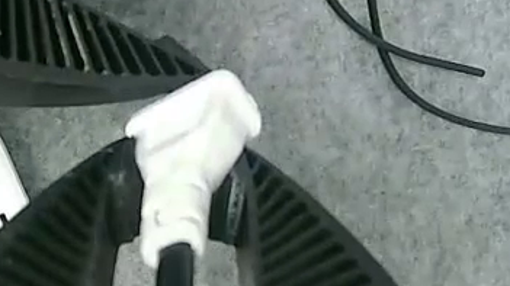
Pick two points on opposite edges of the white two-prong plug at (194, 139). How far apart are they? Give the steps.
Real span ≈ 2.8 cm
Opposite edges: (188, 85), (207, 238)
Span in the image = √((207 − 188)² + (238 − 85)²) = 154 px
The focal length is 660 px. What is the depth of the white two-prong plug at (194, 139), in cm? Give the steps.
Depth = focal length × real span ÷ span in the image = 660 × 2.8 ÷ 154 = 12.0 cm
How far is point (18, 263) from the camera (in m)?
0.095
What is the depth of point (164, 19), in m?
0.270
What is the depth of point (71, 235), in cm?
10.3
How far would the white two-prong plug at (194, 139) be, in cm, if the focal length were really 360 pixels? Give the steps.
Depth = focal length × real span ÷ span in the image = 360 × 2.8 ÷ 154 = 6.5 cm
